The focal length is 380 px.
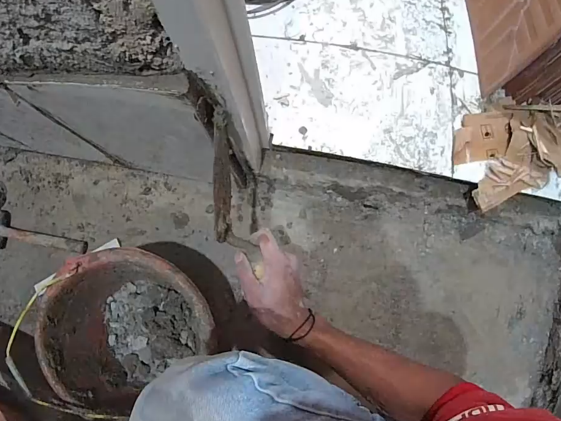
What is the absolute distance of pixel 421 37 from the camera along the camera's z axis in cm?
63.5

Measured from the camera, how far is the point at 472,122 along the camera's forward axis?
23.34 inches

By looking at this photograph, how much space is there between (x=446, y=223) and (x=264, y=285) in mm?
416

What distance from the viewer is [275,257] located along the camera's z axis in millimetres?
463

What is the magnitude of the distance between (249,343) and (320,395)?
1.349 feet

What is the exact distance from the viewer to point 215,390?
0.761 ft

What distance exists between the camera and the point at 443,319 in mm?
667

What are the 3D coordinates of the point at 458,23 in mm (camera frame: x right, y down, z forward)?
(385, -367, 645)

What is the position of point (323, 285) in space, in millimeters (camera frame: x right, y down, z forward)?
(81, 138, 687)

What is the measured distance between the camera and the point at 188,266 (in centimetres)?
74.6

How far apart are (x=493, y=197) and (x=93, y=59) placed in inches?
24.49

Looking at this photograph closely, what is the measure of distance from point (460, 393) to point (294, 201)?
0.461 metres

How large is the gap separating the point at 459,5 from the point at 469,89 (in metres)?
0.213

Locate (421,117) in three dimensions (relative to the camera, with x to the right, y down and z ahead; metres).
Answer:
(0.250, -0.155, 0.610)

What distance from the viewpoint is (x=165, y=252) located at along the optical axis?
0.743 metres

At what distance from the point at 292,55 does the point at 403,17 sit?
0.247 meters

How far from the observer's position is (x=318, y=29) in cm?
64.2

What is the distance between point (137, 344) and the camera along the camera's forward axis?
24.80 inches
